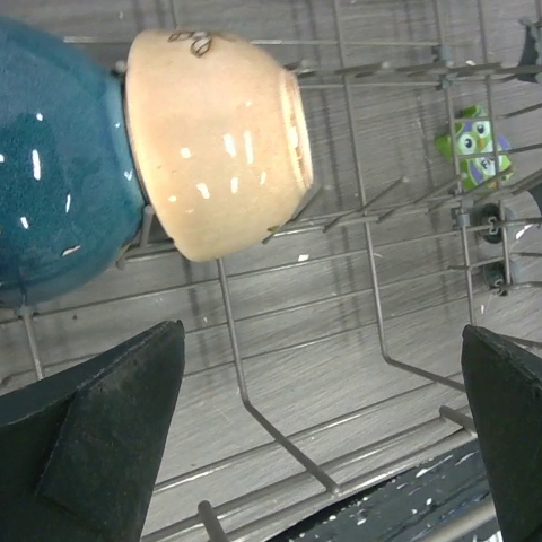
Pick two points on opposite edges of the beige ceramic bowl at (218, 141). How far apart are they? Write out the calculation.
Actual size ≈ 10.0 cm
Opposite edges: (201, 32), (237, 251)
Apparent size = sqrt((237 - 201)^2 + (251 - 32)^2) = 222 px
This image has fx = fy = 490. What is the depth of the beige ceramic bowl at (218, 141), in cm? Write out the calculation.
Depth = focal length * actual size / apparent size = 490 * 10.0 / 222 = 22.1 cm
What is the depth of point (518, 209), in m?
0.426
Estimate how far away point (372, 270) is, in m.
0.374
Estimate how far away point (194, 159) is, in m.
0.206
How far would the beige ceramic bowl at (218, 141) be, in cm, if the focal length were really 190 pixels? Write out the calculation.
Depth = focal length * actual size / apparent size = 190 * 10.0 / 222 = 8.6 cm
